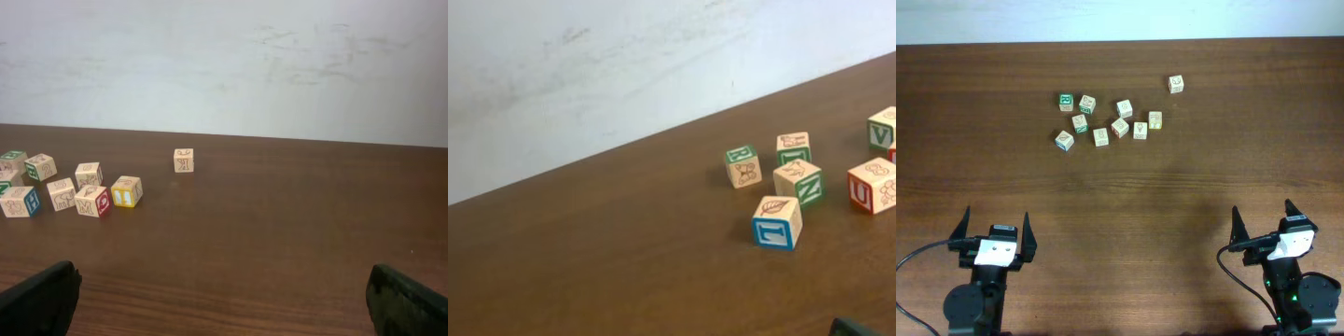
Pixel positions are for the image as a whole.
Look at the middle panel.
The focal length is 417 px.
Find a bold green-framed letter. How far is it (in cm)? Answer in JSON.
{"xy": [740, 154], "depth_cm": 42.7}
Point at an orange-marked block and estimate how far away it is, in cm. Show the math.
Location: (878, 186)
Endpoints: (867, 161), (888, 208)
Apparent size = √((888 − 867)² + (208 − 161)²) = 51 px
True size ≈ 4.1 cm
Distance from the camera = focal length × true size ÷ apparent size = 417 × 4.1 ÷ 51 = 33.5 cm
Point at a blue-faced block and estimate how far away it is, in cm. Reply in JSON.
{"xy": [777, 222], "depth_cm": 32.9}
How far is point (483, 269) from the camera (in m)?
0.47
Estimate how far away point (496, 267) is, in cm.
46.6
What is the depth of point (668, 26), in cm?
54.8
